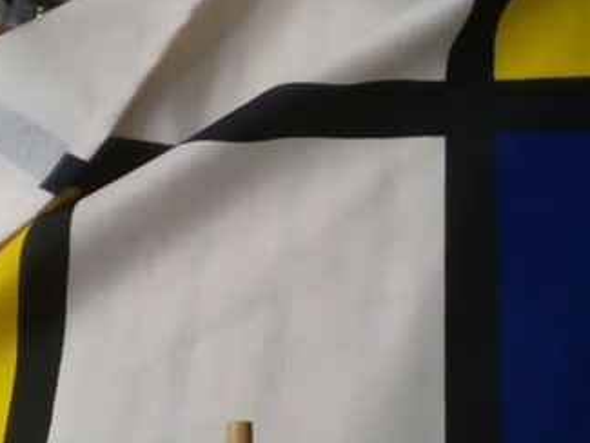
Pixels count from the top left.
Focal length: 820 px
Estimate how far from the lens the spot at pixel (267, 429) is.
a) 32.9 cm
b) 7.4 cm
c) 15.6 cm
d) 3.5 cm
a)
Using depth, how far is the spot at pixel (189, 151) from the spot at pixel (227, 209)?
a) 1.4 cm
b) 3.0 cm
b)
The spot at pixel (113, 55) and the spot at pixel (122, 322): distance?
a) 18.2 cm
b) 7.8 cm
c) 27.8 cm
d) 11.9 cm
d)
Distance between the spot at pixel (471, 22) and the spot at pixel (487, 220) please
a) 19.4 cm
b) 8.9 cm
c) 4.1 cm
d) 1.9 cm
b)
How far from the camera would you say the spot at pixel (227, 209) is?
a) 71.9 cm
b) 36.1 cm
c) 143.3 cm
b)
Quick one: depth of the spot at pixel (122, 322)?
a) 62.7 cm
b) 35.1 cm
b)
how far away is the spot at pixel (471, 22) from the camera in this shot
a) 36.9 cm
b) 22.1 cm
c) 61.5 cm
a)
